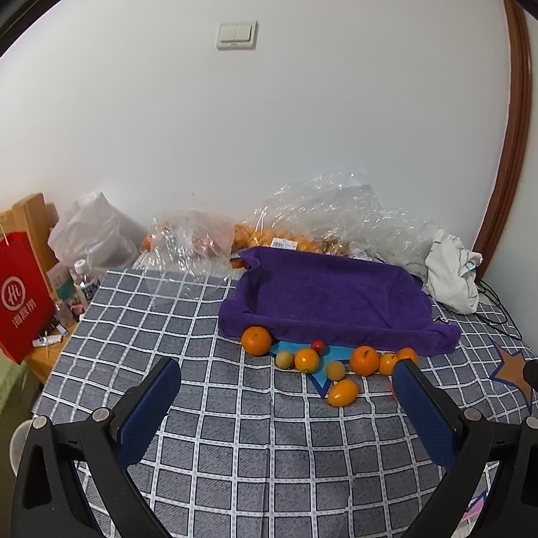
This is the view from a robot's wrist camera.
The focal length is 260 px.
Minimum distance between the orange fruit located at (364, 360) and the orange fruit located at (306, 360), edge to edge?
around 0.044m
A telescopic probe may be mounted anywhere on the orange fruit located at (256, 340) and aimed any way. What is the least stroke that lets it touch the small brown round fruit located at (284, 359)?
around 0.017m
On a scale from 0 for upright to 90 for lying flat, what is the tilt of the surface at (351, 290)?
around 88 degrees
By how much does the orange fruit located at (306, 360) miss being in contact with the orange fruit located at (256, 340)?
around 0.038m
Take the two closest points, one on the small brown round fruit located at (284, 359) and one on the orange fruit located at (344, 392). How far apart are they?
around 0.061m
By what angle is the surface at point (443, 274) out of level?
around 63 degrees
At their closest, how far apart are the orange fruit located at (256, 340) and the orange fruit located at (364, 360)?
around 0.110m
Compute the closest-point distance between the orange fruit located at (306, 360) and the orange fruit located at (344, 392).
around 0.035m
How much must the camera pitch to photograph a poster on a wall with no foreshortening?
around 33 degrees
